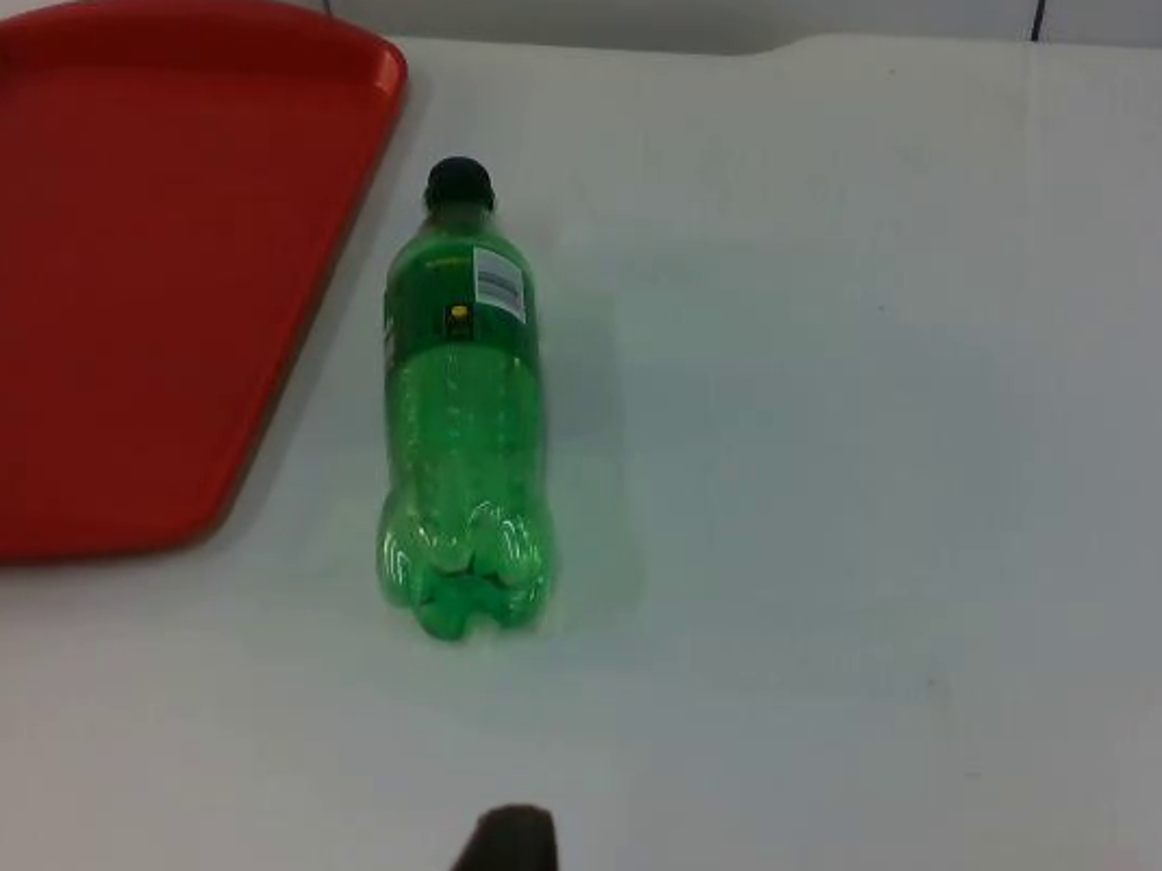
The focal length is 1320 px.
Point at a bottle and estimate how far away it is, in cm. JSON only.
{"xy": [465, 546], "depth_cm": 46.4}
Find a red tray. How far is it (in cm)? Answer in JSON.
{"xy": [150, 161], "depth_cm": 67.2}
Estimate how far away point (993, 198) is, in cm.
62.8
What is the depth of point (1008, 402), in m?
0.540
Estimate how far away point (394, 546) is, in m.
0.472
